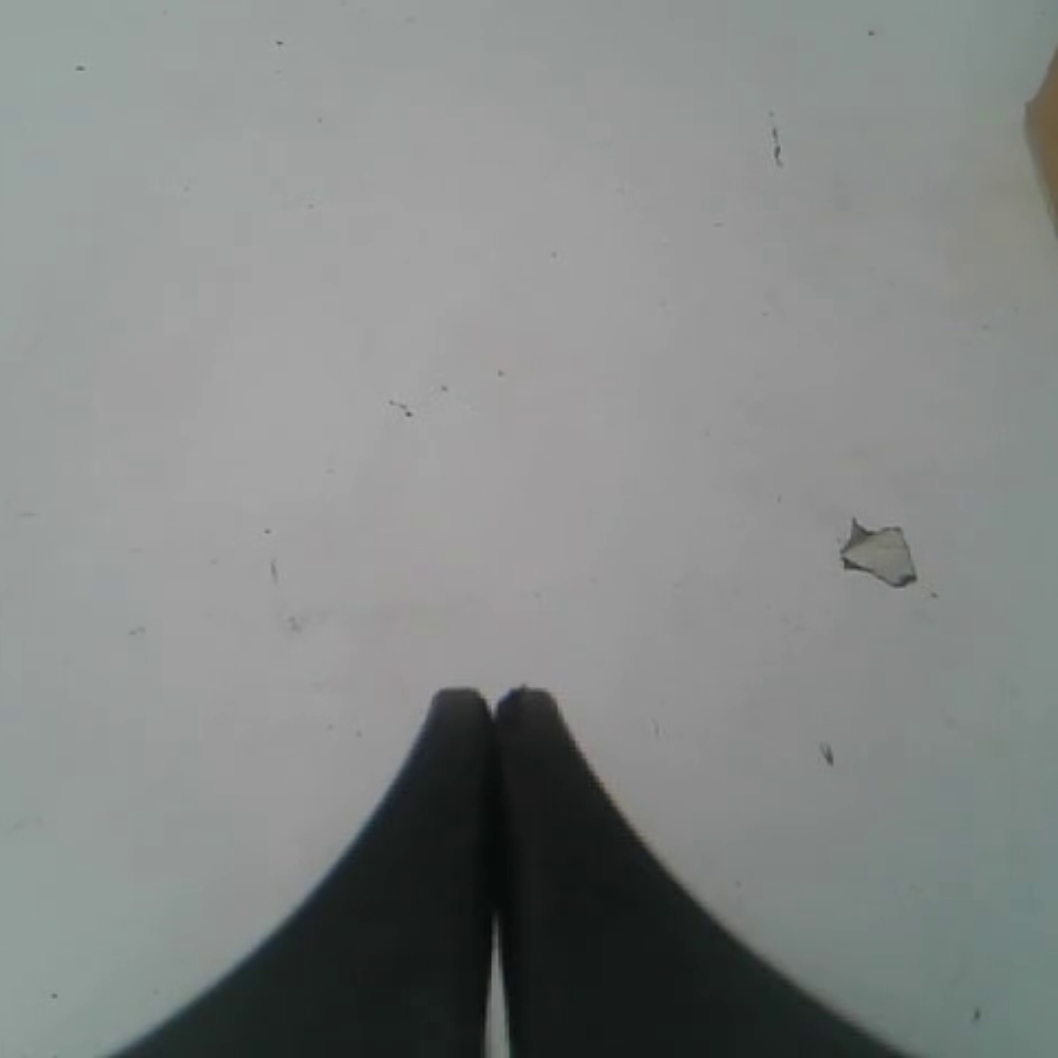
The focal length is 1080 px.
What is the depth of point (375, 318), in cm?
33.4
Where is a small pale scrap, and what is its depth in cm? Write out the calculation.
Pixel: (880, 552)
Endpoints: (848, 540), (914, 564)
Span in the image = √((914 - 848)² + (564 - 540)²) = 70 px
Physical span ≈ 1.8 cm
Depth = focal length × physical span / span in the image = 1080 × 1.8 / 70 = 27.8 cm
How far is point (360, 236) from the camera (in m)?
0.36
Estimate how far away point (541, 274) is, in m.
0.36
